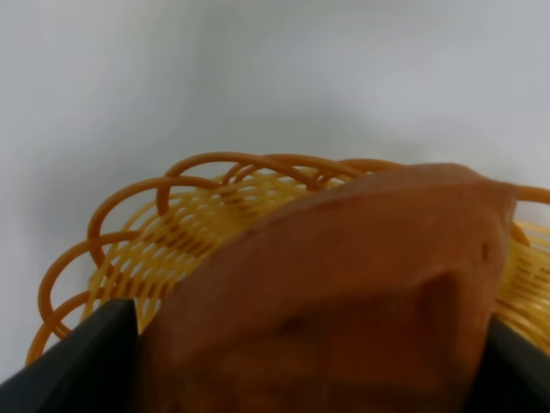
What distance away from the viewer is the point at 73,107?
9.18 inches

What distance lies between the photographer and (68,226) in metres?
0.238

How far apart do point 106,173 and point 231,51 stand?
78 millimetres

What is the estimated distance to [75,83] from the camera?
0.232m

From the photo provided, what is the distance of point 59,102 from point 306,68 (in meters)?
0.112

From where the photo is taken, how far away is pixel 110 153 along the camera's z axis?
23.1 centimetres

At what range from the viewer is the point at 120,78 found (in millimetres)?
227

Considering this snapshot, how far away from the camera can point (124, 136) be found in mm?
229

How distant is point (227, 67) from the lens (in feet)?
0.712

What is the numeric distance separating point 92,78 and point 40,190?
2.22 inches

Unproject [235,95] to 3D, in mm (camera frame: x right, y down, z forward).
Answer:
(-16, -48, 217)

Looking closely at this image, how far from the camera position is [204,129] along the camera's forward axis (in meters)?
0.221

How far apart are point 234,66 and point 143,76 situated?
4.1cm

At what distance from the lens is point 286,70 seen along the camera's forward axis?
212mm

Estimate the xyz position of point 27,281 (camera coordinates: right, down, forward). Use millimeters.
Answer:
(-115, 34, 245)

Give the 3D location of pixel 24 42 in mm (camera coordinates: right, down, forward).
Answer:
(-112, -75, 235)

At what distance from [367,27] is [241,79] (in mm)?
54
